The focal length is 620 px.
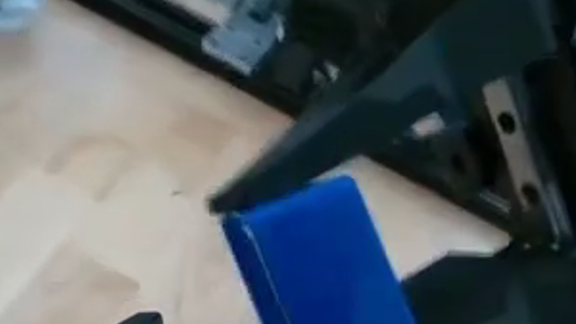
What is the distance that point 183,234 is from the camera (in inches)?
15.37

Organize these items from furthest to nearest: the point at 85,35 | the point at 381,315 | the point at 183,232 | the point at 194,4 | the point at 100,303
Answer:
the point at 194,4
the point at 85,35
the point at 183,232
the point at 100,303
the point at 381,315

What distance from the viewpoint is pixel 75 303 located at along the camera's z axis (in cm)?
31.1

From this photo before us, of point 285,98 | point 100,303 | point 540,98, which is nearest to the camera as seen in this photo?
point 540,98

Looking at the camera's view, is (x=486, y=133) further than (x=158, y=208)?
No

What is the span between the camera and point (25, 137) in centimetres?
40.0

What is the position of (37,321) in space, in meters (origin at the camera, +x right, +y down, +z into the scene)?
(-0.120, 0.076, 0.293)

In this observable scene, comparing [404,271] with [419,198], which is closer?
[404,271]

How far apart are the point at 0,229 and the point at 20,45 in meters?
0.20

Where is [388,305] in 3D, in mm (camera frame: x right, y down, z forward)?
(18, 26, 111)

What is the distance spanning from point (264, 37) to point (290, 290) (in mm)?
561

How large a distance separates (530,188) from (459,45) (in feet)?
0.17

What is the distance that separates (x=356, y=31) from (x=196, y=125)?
17.8cm

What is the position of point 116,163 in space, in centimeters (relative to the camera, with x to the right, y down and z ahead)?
(-11.4, 0.2, 41.7)

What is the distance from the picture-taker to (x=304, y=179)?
0.435 feet

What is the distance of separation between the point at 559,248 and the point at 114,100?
38.6 cm

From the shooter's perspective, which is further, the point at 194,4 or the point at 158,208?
the point at 194,4

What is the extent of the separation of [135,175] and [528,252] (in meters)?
0.30

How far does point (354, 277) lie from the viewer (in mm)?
110

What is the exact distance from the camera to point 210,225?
1.343 feet

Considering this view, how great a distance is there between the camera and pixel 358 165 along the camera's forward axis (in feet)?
1.86

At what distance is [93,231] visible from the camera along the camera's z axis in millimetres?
357

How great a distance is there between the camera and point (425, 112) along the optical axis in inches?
5.38
